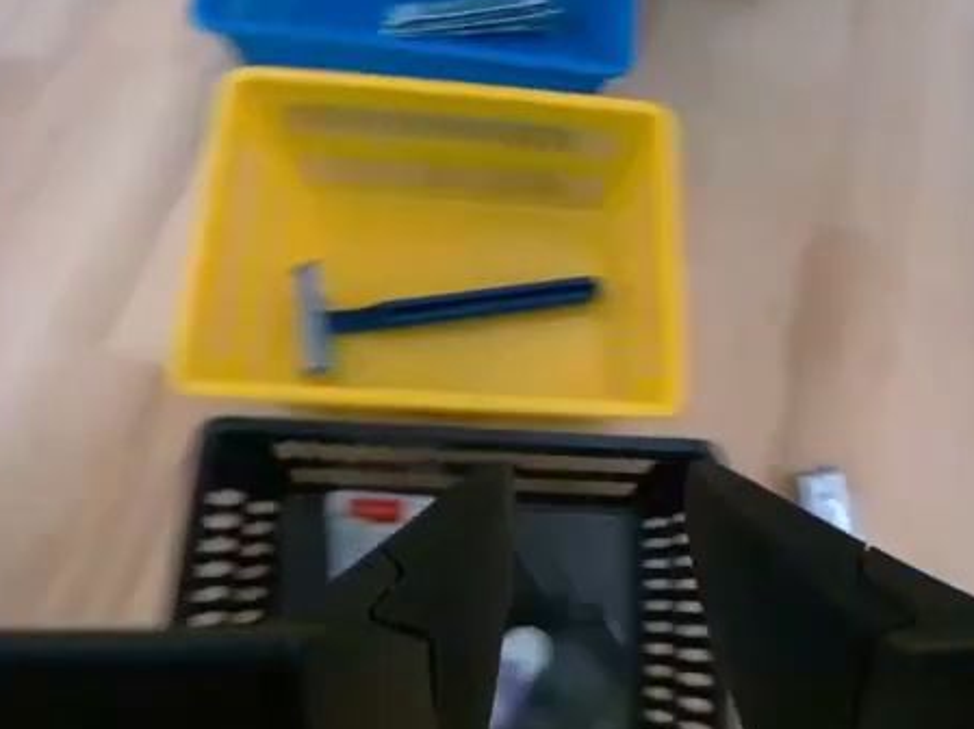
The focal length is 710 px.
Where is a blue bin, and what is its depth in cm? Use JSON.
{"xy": [332, 35], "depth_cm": 24.0}
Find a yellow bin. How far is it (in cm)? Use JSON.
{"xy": [439, 185], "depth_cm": 27.9}
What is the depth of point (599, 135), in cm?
25.1
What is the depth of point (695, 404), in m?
0.277
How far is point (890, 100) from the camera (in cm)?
33.1
